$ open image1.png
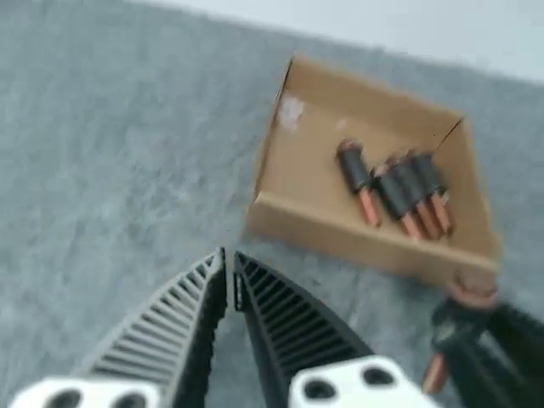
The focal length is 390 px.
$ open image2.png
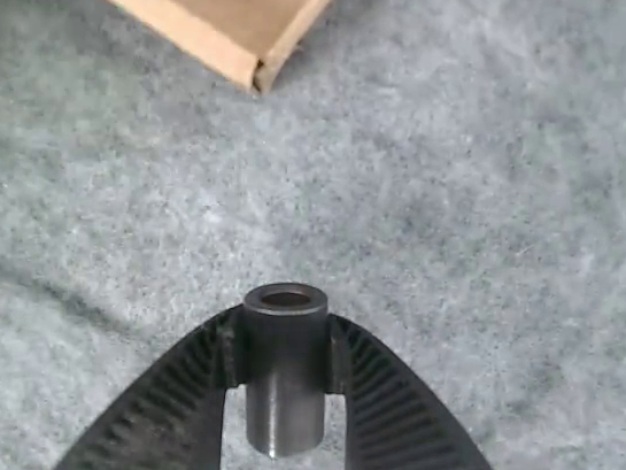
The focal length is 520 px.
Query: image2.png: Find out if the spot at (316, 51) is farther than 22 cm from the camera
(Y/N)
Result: N
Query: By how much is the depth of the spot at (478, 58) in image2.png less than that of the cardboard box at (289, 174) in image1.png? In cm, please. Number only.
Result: 13.9
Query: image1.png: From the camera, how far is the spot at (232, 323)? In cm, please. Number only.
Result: 19.6
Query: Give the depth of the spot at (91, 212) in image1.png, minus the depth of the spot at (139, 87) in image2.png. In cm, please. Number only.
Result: 8.2
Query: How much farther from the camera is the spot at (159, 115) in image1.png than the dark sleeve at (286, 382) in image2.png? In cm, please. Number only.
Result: 15.5
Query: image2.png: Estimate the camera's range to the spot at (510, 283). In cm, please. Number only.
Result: 15.5
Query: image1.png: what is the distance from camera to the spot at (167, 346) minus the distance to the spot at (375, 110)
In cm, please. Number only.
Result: -23.5
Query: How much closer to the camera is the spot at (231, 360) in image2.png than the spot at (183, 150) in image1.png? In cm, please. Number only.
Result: 14.8
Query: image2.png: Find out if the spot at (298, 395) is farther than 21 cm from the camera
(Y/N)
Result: N
